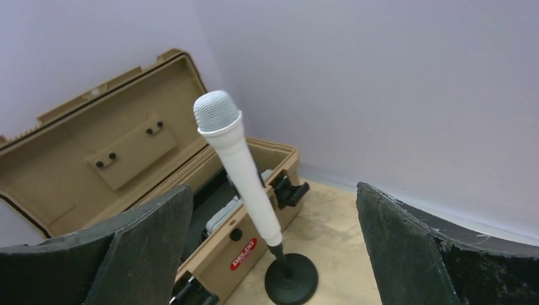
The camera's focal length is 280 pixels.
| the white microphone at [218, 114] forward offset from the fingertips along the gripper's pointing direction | 14.0cm. |
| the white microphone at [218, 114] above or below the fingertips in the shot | Above. |
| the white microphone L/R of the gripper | Left. |
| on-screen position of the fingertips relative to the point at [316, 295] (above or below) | Above. |
